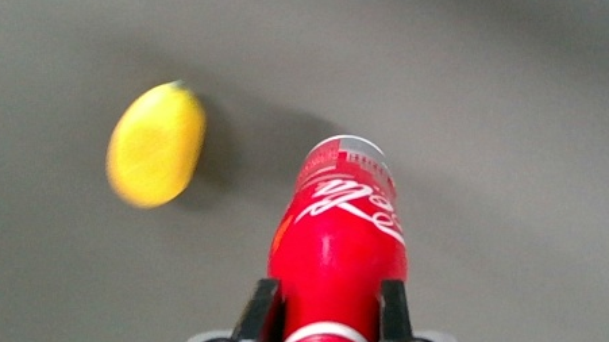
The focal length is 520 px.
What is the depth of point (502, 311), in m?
0.39
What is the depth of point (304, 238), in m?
0.17
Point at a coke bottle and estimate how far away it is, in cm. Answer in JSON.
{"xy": [335, 252], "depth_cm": 15.7}
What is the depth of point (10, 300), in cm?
39.3
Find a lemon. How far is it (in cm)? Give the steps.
Pixel: (155, 145)
Edges: (135, 206), (177, 82)
Apparent size = sqrt((177 - 135)^2 + (206 - 82)^2) = 131 px
Real size: about 8.5 cm
Depth = focal length * real size / apparent size = 520 * 8.5 / 131 = 33.7 cm
